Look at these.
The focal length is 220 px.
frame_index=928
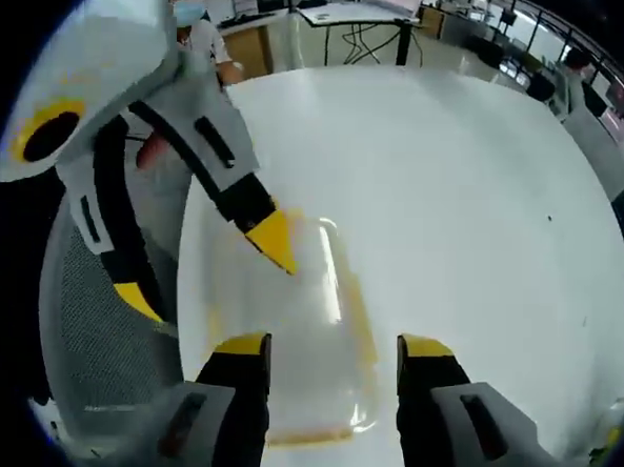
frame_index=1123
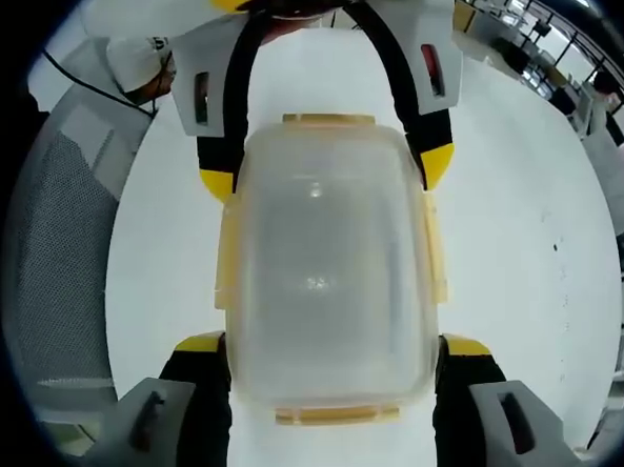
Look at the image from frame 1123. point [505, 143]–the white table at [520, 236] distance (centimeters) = 15.7
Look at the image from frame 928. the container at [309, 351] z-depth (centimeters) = 19.7
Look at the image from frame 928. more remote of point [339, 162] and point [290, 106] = point [290, 106]
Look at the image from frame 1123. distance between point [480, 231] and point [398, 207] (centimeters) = 10.4
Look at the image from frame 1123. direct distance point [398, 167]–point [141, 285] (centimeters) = 27.0
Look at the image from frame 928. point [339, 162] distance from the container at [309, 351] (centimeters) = 23.7
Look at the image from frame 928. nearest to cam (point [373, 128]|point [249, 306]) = point [249, 306]
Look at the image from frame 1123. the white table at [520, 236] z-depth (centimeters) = 17.7
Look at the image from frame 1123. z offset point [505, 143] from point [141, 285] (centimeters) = 4.9
